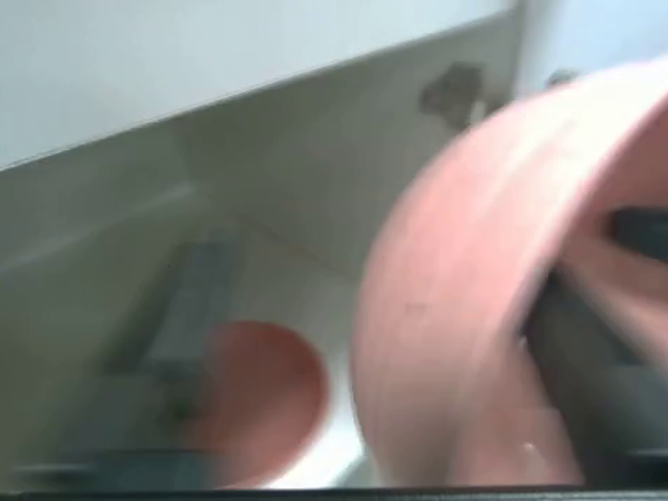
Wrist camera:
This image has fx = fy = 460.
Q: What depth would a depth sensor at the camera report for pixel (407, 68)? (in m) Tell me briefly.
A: In this image, the depth of pixel (407, 68) is roughly 0.309 metres.
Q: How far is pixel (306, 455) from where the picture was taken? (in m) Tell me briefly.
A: Looking through the camera, pixel (306, 455) is about 0.345 metres away.
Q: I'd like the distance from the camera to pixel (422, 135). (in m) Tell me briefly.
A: In this image, the depth of pixel (422, 135) is roughly 0.326 metres.
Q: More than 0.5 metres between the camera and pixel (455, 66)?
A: Nope.
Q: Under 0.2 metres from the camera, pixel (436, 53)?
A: Nope.
